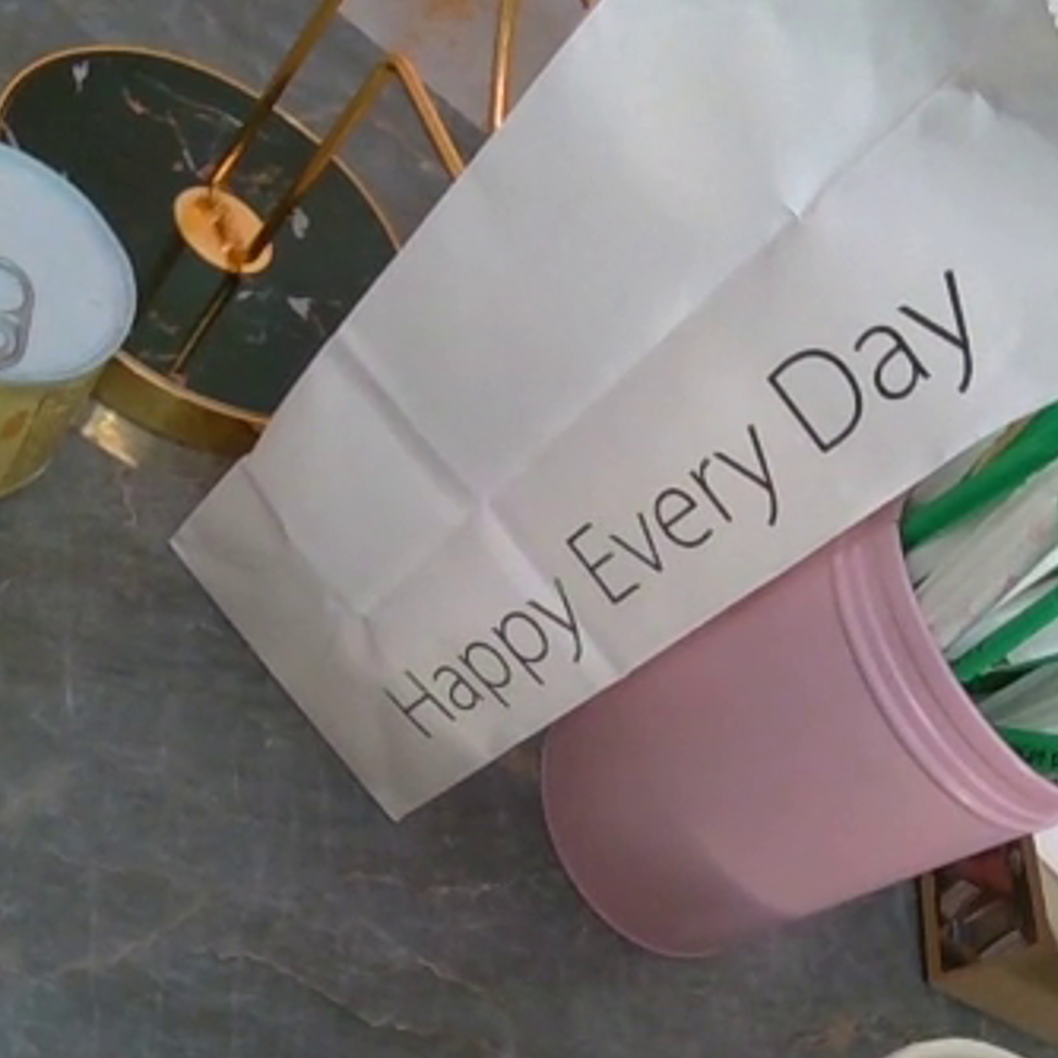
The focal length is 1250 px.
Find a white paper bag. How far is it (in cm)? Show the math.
Position in the image: (818, 210)
Edges: (579, 34), (869, 510)
Apparent span = √((869 − 579)² + (510 − 34)²) = 557 px
Actual span ≈ 10.9 cm
Depth = focal length × actual span / apparent span = 1250 × 10.9 / 557 = 24.5 cm
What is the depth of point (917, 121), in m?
0.217
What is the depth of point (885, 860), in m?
0.363
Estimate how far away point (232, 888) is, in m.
0.346
